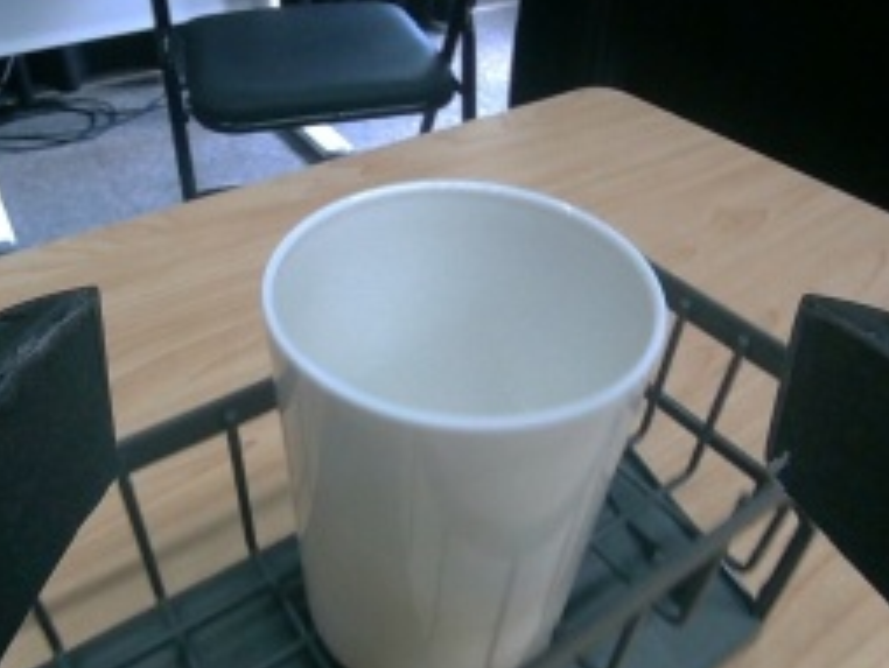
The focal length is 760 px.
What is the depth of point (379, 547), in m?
0.137
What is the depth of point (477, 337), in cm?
18.1
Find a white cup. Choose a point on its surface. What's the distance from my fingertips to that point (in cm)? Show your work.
Where the fingertips would meet: pixel (435, 355), depth ≈ 11.4 cm
White cup: pixel (460, 424), depth ≈ 11.1 cm
Forward = object depth - fingertip depth = 11.1 - 11.4 = -0.3 cm
Right of the fingertips ≈ 0.3 cm
Down from the fingertips ≈ 1.0 cm
Straight-line distance = √(forward² + right² + down²) = √((-0.3)² + 0.3² + 1.0²) = 1.1 cm
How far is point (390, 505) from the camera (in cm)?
12.7
